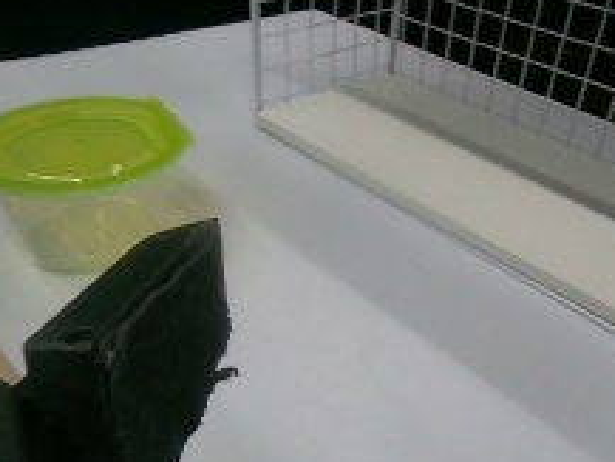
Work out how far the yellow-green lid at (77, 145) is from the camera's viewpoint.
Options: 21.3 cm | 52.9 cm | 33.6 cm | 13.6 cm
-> 33.6 cm
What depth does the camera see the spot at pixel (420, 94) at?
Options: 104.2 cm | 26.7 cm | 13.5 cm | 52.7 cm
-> 52.7 cm
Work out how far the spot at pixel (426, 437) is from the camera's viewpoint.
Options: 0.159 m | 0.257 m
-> 0.257 m
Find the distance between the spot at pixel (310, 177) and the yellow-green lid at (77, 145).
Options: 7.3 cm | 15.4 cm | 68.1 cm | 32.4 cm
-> 15.4 cm
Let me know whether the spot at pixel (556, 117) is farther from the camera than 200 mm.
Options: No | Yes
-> Yes
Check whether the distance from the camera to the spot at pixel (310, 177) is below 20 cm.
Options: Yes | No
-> No
